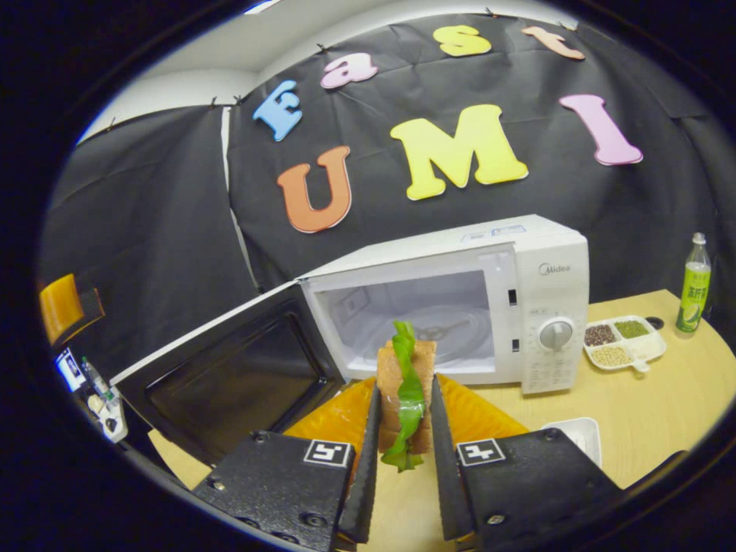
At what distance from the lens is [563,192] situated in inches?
17.19

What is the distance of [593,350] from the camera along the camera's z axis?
25.7 centimetres

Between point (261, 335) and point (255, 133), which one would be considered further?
point (255, 133)

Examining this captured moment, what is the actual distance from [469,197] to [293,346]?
55.5cm

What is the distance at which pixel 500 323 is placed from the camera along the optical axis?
0.867 feet

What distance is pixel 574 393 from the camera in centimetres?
21.0

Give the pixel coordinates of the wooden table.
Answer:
(678, 399)

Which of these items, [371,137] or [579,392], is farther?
[371,137]

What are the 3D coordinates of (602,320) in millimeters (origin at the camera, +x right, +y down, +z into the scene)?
(468, 100, 318)

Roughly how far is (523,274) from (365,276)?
0.678 ft

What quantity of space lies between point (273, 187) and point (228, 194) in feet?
0.89

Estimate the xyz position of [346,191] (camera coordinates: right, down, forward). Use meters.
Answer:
(-0.068, -0.288, 0.702)

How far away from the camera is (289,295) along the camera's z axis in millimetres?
378

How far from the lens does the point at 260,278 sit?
37.29 inches

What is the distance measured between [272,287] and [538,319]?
2.990 ft

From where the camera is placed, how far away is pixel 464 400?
102 millimetres

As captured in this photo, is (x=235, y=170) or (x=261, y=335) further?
(x=235, y=170)

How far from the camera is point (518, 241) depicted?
233mm
